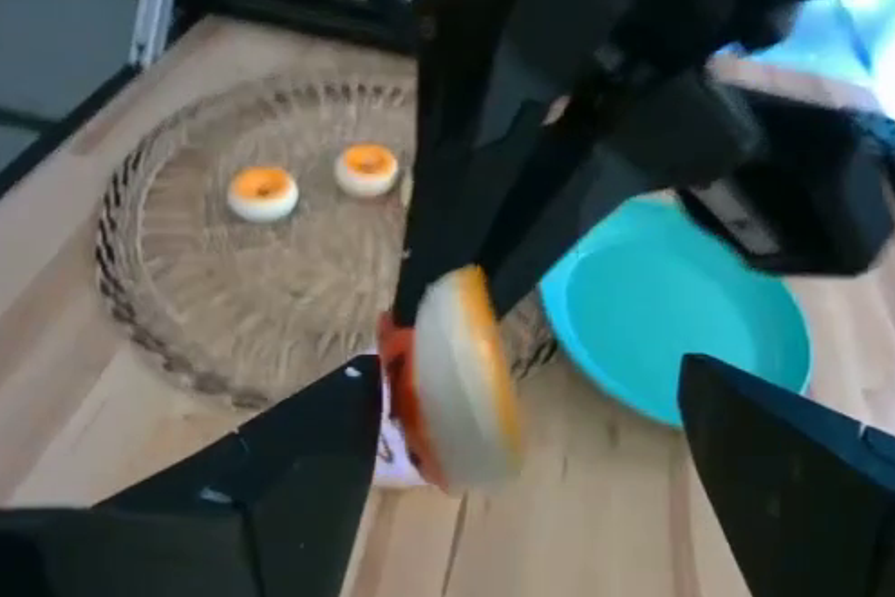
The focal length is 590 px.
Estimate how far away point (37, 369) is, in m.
0.336
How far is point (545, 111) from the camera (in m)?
0.118
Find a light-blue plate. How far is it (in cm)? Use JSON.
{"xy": [655, 297], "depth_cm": 43.7}
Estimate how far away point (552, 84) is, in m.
0.116
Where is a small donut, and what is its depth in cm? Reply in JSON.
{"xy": [264, 189], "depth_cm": 43.0}
